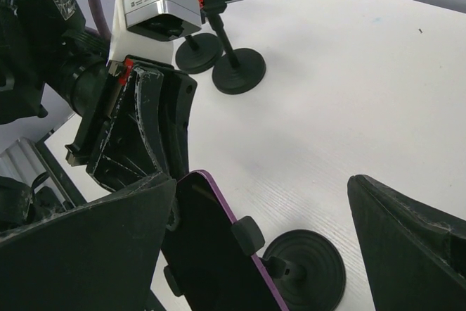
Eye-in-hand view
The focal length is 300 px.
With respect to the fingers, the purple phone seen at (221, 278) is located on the left.
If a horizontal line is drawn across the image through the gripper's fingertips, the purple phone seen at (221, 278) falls below it.
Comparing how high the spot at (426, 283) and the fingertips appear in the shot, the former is lower.
